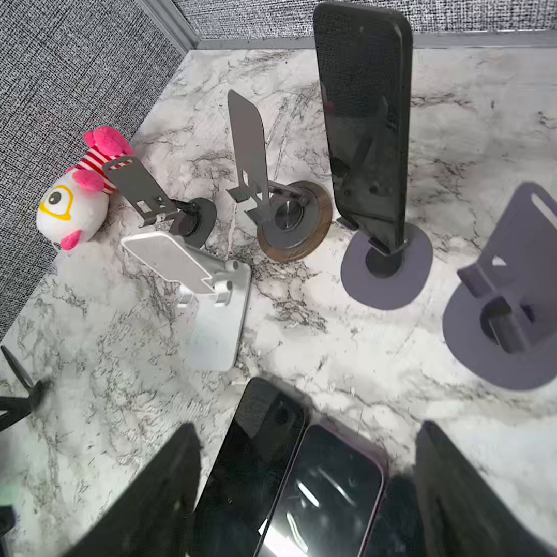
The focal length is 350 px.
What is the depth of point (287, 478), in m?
0.279
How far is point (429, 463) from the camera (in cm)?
8.3
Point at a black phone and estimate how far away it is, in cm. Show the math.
Pixel: (334, 487)
Edge pixels: (281, 493), (370, 528)
Apparent span = √((370 - 281)² + (528 - 493)²) = 96 px
Actual span ≈ 7.2 cm
Depth = focal length · actual span / apparent span = 350 · 7.2 / 96 = 26.2 cm
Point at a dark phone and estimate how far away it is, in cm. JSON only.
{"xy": [361, 34], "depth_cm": 17.5}
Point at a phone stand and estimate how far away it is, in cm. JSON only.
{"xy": [541, 274], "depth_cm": 17.7}
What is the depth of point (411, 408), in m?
0.265
